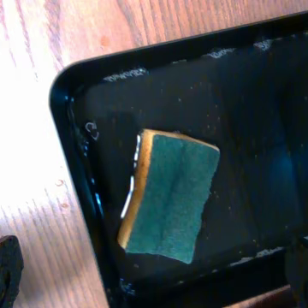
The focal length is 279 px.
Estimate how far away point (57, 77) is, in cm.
16.7
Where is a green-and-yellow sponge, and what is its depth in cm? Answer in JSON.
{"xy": [169, 201], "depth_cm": 20.1}
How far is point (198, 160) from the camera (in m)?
0.197
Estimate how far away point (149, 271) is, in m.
0.227
